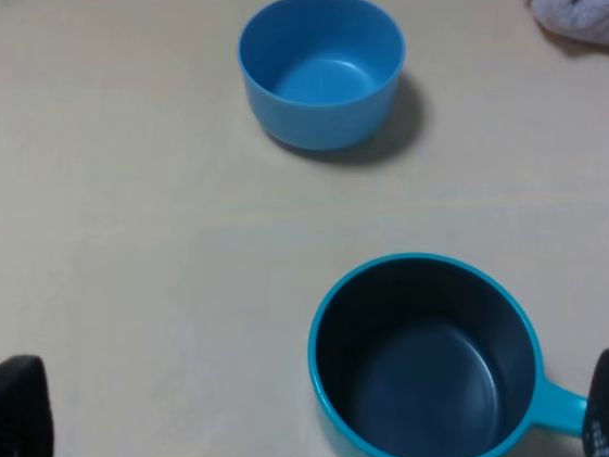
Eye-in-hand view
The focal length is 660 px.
(1) Guess how far the pan located at (426, 370) is from the lens.
Solution: around 385 millimeters
(2) Compare the depth of the point at (302, 380) and the bowl located at (321, 65). Which is farther?
Solution: the bowl located at (321, 65)
(3) Please determine whether the point at (480, 210) is closer to the camera than the point at (427, 277). (yes/no)
Solution: no
(4) Checking: how far is the point at (74, 435) from my camera right now?
Solution: around 364 millimeters
(5) Length of the straight line joining the pan located at (426, 370) and the point at (371, 46)?
Solution: around 243 millimeters
(6) Let me know the depth of the point at (371, 46).
Solution: around 492 millimeters
